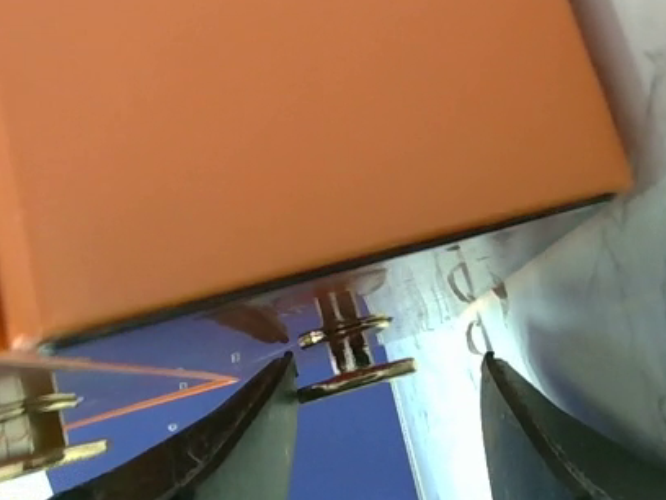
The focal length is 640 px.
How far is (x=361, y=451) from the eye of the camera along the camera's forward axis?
598mm

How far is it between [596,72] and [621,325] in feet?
0.127

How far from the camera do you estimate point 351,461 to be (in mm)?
599

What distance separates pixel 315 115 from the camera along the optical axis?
2.85 inches

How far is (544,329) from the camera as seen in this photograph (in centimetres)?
13.2

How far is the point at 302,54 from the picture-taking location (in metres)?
0.074

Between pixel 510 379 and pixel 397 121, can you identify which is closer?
pixel 397 121

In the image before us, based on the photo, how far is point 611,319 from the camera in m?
0.098

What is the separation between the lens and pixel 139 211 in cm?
6.9

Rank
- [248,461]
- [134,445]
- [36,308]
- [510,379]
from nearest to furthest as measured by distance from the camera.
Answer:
[36,308]
[248,461]
[510,379]
[134,445]

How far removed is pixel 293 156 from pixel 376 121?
1.0cm

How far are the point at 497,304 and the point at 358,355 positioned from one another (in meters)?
0.045

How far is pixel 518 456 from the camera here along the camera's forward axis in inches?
3.90

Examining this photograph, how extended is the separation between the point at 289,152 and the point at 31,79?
0.094 ft

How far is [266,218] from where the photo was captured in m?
0.070

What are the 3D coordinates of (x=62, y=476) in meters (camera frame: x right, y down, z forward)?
(-0.239, 0.201, 0.582)

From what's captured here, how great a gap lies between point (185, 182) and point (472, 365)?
0.167m

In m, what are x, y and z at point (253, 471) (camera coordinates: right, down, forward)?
(-0.012, 0.034, 0.099)

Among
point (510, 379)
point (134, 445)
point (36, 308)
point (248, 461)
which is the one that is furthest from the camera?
point (134, 445)

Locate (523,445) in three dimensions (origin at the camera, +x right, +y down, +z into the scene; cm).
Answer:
(3.0, 3.0, 9.6)

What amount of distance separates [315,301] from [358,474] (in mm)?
554

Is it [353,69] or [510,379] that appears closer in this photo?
[353,69]
